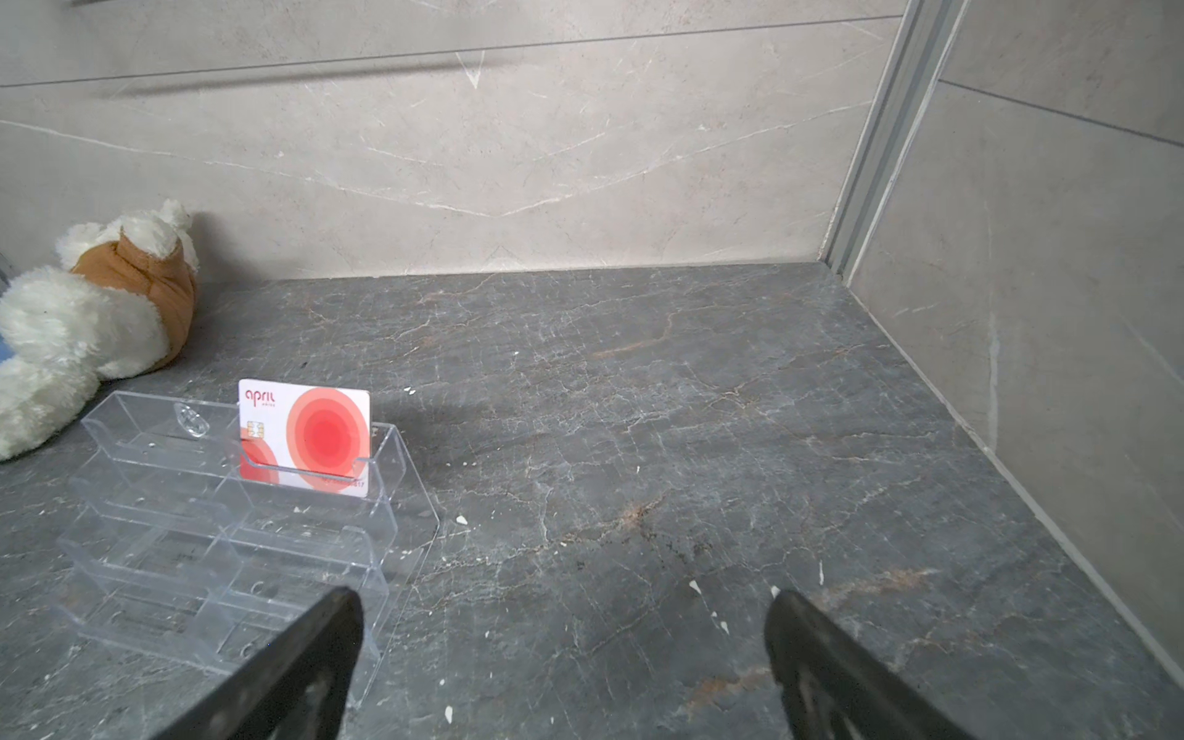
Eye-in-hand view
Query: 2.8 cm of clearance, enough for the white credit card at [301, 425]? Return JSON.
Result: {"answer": false}
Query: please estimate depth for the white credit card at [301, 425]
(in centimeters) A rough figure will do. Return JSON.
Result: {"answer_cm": 24}
